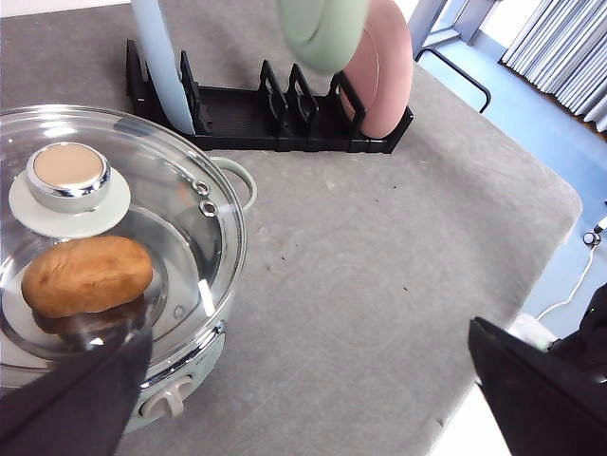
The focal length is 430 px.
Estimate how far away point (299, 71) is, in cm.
68.4
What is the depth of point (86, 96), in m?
0.588
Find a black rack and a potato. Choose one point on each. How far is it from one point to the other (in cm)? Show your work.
Black rack: pixel (262, 119), depth ~ 67.6 cm
Potato: pixel (91, 275), depth ~ 33.6 cm
Gap in the image plane ~ 22.5 cm
Depth gap = 67.6 - 33.6 = 34.0 cm
Distance = sqrt(gap in the image plane**2 + depth gap**2) = sqrt(22.5**2 + 34.0**2) = 40.8 cm
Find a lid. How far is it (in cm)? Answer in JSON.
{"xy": [184, 214], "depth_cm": 42.7}
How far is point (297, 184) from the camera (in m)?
0.620
